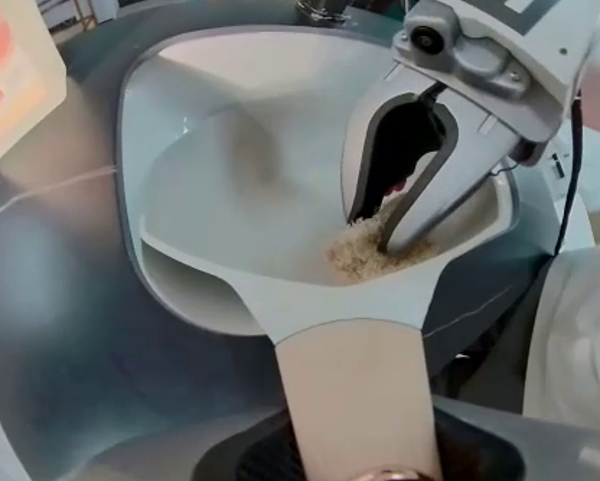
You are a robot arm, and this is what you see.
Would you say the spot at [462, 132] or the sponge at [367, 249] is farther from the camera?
I think the sponge at [367, 249].
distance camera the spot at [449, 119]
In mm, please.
Maybe 95 mm.
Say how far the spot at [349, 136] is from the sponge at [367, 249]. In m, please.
I get 0.073 m.
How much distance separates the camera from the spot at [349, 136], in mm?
134 mm, roughly.
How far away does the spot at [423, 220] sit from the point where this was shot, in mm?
Maybe 113 mm.
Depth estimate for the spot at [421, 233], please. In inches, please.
I'd say 4.7 in.
